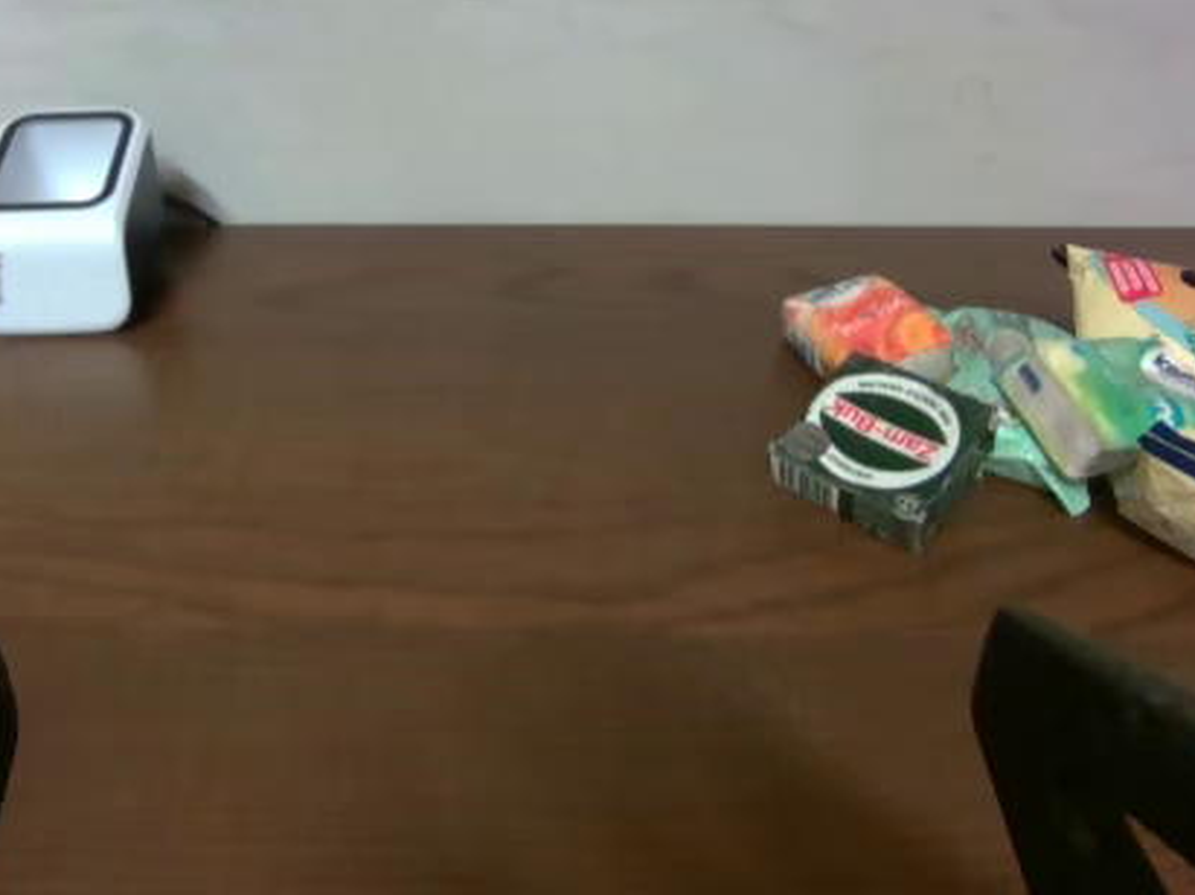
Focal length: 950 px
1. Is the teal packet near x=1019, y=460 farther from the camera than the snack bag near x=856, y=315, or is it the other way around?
The snack bag.
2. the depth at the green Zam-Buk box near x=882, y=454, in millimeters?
357 millimeters.
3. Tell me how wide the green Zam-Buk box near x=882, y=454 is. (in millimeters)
64 millimeters.
